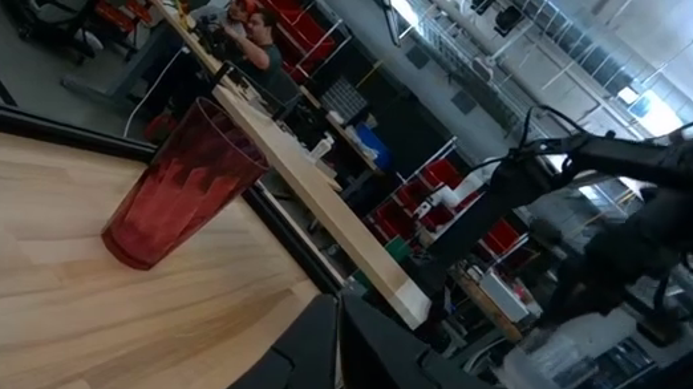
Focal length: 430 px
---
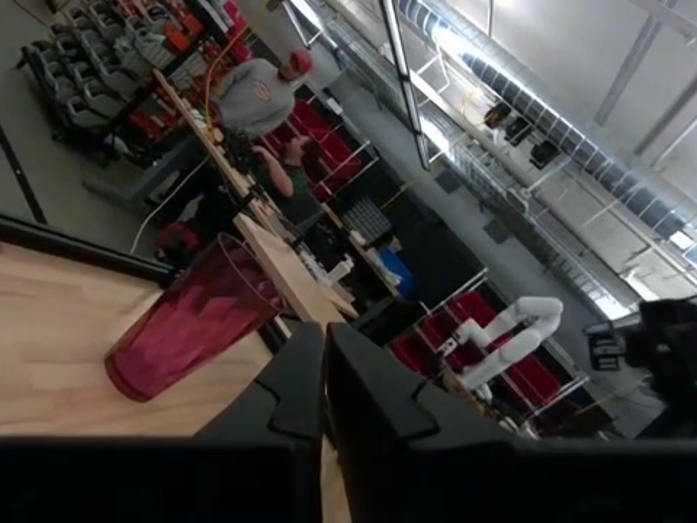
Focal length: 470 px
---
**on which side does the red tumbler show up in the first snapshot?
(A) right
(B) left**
B

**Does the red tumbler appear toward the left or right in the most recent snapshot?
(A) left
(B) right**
A

